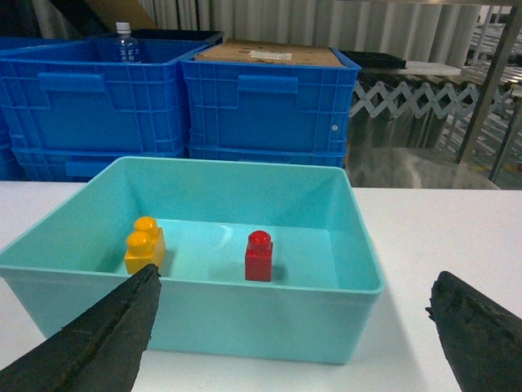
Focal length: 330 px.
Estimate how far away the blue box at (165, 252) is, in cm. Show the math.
True span ≈ 30.7 cm
Endpoints: (14, 241), (380, 269)
Apparent span = sqrt((380 - 14)^2 + (269 - 241)^2) = 367 px
Depth = focal length * true span / apparent span = 330 * 30.7 / 367 = 27.6 cm
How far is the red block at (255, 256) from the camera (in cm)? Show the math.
True span ≈ 3.0 cm
Endpoints: (245, 256), (272, 256)
Apparent span = 272 - 245 = 27 px
Depth = focal length * true span / apparent span = 330 * 3.0 / 27 = 36.7 cm
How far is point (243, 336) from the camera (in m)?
0.278
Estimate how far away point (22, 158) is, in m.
0.603
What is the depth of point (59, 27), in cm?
124.1
